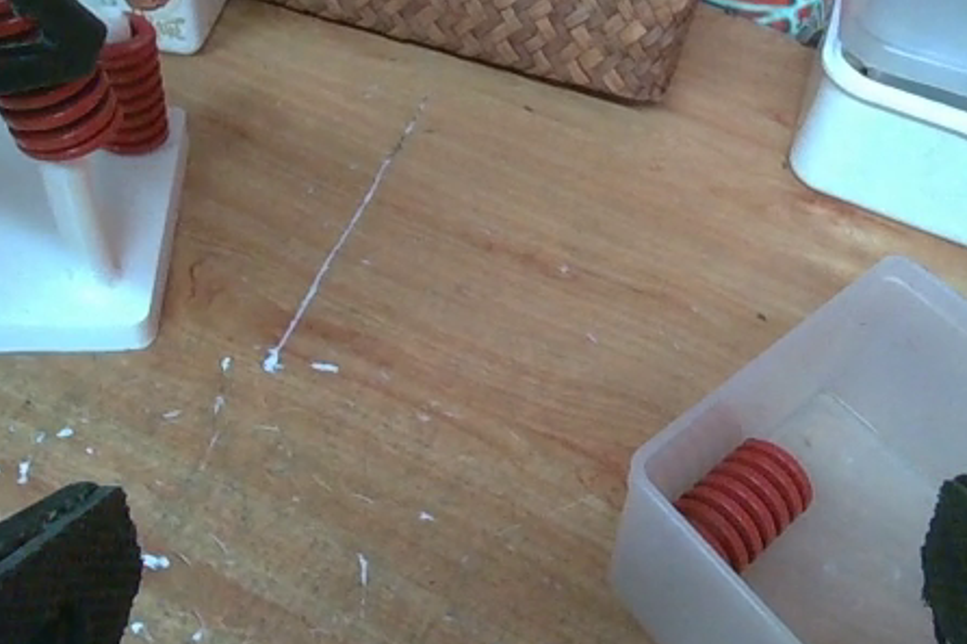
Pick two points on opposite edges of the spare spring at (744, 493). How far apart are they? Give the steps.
Actual size ≈ 2.9 cm
Edges: (715, 464), (783, 531)
Size in the image = √((783 - 715)² + (531 - 464)²) = 95 px
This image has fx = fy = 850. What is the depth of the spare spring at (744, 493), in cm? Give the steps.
Distance = focal length × actual size / size in the image = 850 × 2.9 / 95 = 25.9 cm
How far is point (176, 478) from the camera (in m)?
0.271
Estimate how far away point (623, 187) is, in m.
0.406
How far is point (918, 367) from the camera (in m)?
0.296
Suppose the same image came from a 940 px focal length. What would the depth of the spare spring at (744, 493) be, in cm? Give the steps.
Distance = focal length × actual size / size in the image = 940 × 2.9 / 95 = 28.7 cm
